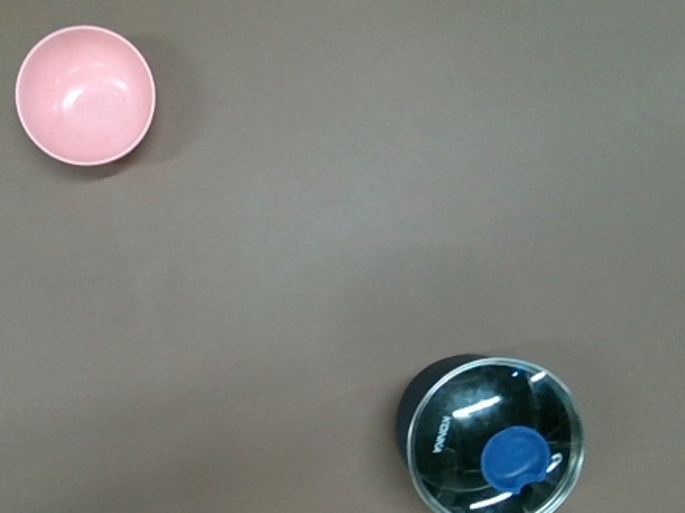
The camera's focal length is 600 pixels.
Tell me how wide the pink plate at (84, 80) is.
5.4 inches
